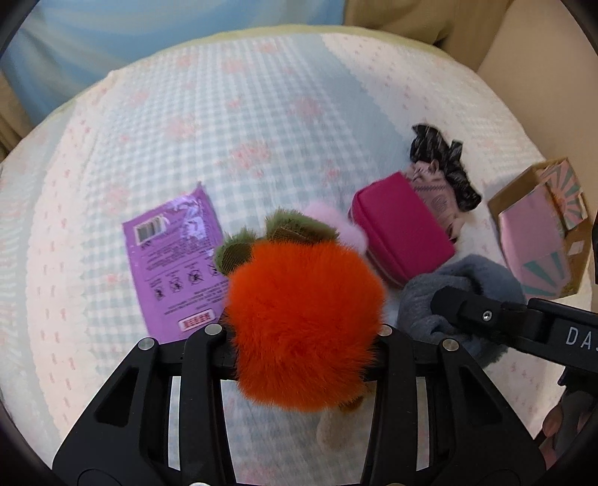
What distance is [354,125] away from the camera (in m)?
0.241

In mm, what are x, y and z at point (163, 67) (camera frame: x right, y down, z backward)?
(-237, -289, -275)

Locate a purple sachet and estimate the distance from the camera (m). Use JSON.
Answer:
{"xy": [174, 262], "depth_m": 0.170}

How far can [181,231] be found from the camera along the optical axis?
0.180 meters

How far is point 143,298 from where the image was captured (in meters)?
0.156

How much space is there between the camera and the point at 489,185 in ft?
0.769

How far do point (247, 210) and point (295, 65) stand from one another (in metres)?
0.253

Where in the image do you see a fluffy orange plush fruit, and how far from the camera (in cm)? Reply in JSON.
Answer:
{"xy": [305, 322], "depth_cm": 7.4}

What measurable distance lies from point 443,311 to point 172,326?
0.199m

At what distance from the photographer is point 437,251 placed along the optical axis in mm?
170

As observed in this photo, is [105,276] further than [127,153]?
No

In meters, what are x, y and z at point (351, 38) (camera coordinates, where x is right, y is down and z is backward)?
(0.111, -0.404, -0.343)

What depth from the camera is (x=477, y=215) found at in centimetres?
21.4

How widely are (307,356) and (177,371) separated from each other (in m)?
0.049

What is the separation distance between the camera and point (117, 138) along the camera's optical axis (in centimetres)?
21.4

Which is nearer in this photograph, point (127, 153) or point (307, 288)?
point (307, 288)

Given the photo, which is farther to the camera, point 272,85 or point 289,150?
point 272,85

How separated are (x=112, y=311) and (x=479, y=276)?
294mm

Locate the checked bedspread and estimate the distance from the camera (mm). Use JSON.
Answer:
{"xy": [262, 112], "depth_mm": 237}

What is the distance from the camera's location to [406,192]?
0.188m
